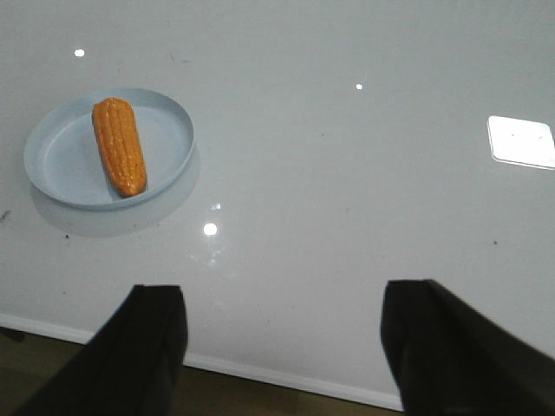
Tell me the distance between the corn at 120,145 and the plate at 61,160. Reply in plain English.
I get 8.8 cm.
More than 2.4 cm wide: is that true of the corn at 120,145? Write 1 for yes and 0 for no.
1
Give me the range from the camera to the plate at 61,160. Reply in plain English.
The depth is 49.4 cm.
